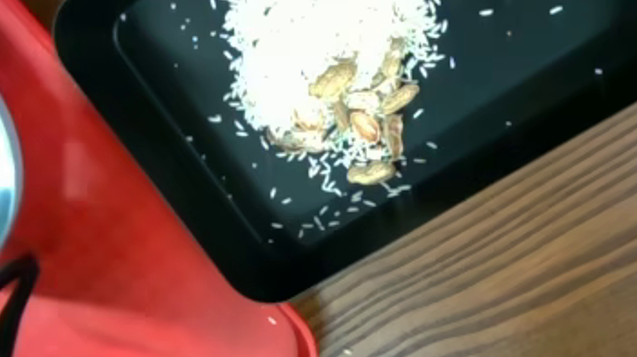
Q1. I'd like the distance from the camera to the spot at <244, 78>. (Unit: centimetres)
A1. 32.4

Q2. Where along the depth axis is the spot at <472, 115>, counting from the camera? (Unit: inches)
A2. 12.1

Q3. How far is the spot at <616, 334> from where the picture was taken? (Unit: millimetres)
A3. 333

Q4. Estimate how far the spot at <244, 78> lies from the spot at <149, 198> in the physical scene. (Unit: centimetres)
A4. 9.5

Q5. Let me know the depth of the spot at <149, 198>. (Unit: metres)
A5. 0.358

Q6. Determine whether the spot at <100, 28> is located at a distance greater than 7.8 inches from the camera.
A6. Yes

